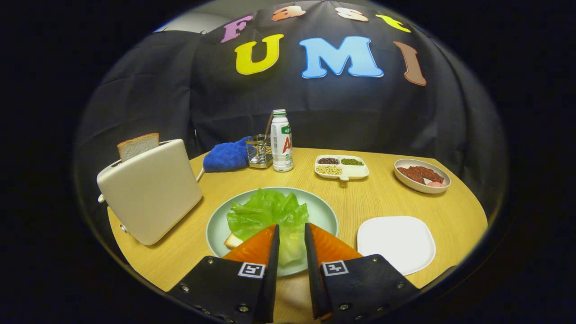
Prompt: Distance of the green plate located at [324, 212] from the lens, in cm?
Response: 23

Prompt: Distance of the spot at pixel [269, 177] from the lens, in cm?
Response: 43

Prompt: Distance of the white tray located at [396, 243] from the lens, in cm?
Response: 15

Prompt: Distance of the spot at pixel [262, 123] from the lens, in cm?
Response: 71

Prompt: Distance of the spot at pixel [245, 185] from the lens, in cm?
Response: 38

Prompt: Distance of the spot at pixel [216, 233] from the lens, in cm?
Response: 18

